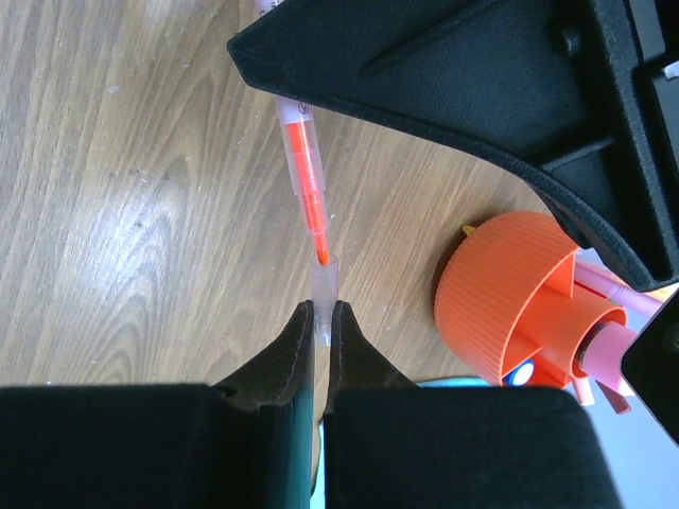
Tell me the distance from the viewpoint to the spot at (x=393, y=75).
About 4.0 inches
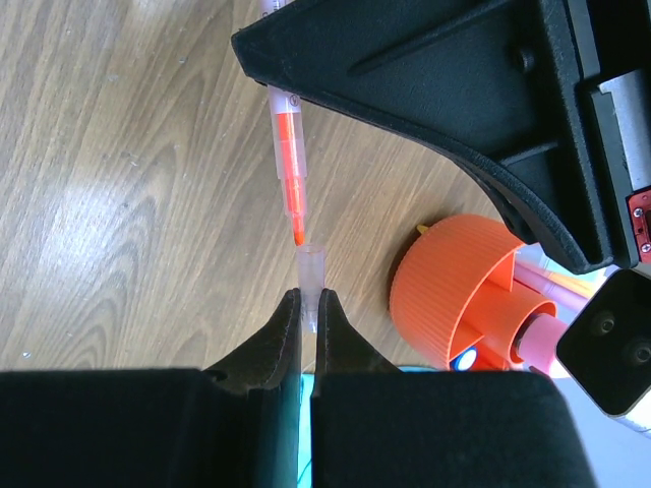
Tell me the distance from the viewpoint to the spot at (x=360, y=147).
About 12.3 inches
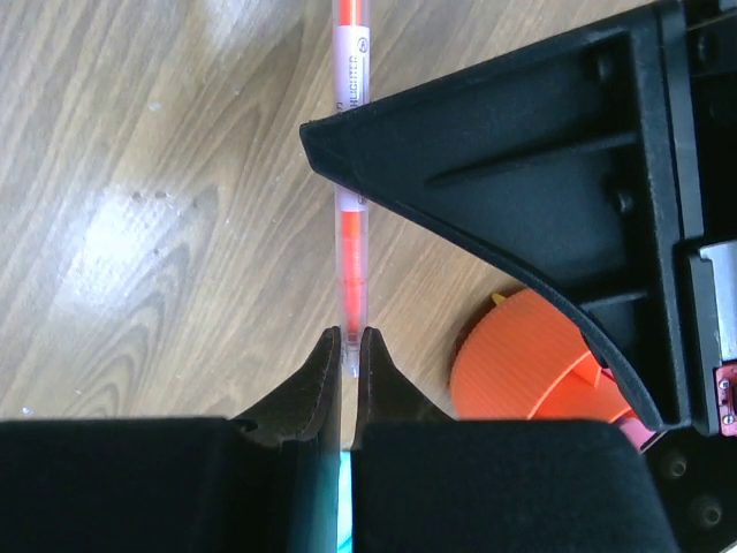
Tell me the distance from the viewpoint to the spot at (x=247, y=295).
About 10.5 inches
